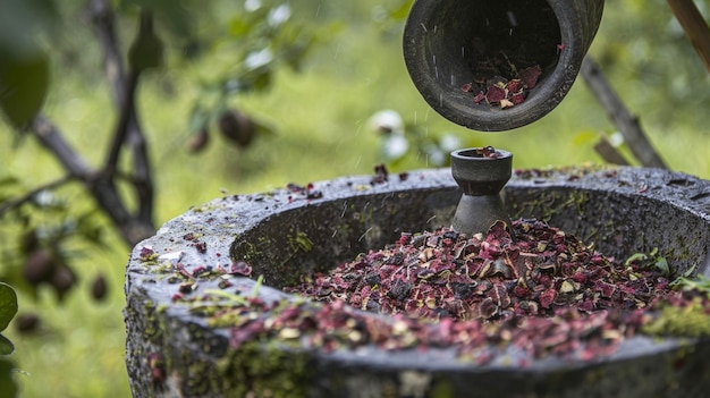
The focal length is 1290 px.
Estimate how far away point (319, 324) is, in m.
0.92
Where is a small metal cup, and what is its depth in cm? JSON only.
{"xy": [480, 188], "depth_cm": 113.6}
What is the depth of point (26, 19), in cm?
70.3
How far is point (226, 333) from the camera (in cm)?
92.0
